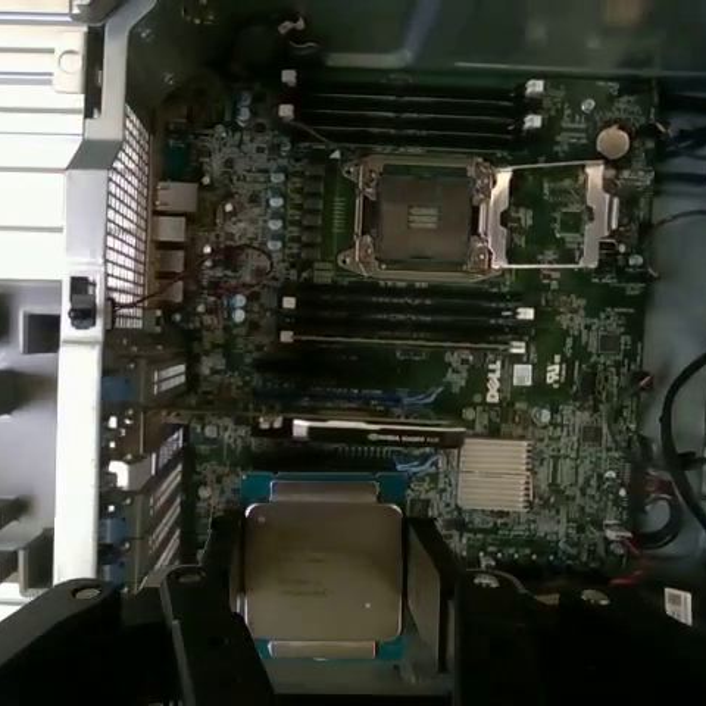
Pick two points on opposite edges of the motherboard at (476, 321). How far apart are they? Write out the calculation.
True span ≈ 29.5 cm
Opposite edges: (172, 319), (642, 323)
Apparent span = √((642 - 172)² + (323 - 319)²) = 470 px
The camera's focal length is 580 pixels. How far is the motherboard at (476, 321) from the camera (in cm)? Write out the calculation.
Depth = focal length × true span / apparent span = 580 × 29.5 / 470 = 36.4 cm
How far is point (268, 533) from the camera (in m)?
0.158
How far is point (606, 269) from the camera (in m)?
0.363
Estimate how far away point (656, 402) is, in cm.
37.8
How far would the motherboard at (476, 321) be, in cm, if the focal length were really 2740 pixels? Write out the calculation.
Depth = focal length × true span / apparent span = 2740 × 29.5 / 470 = 172.0 cm
